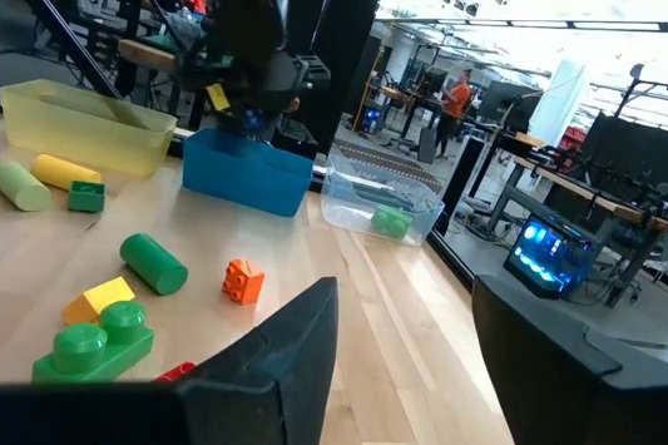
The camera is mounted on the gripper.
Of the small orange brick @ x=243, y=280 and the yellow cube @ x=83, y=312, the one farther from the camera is the small orange brick.
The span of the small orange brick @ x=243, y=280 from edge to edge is 1.3 in.
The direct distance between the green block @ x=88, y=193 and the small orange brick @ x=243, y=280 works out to 7.9 in.
